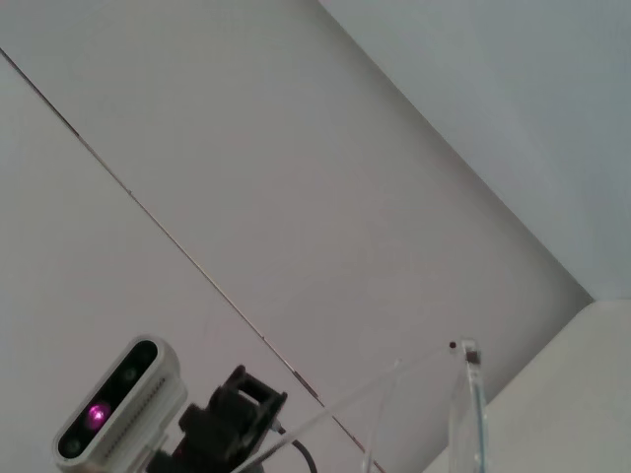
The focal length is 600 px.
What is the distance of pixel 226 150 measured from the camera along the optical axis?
779mm

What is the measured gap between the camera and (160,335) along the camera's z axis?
29.21 inches

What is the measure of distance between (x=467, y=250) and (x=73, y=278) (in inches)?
19.84

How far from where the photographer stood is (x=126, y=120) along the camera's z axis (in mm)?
773

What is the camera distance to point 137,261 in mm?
747

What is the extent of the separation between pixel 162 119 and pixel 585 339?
600 mm

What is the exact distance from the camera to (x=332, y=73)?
2.637 feet

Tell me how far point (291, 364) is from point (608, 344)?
0.38m

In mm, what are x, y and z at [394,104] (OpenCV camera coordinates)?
(98, -179, 801)

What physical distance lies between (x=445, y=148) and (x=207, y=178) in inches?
12.48

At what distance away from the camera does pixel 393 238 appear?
0.79 metres

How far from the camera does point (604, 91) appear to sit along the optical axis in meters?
0.52

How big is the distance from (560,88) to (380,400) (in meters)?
0.44

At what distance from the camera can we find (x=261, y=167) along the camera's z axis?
780mm

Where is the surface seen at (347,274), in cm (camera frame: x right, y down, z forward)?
(3.3, 4.7, 77.8)

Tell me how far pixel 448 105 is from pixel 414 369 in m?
0.34

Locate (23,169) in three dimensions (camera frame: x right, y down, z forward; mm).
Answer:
(-369, -84, 745)

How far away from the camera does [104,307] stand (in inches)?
29.00
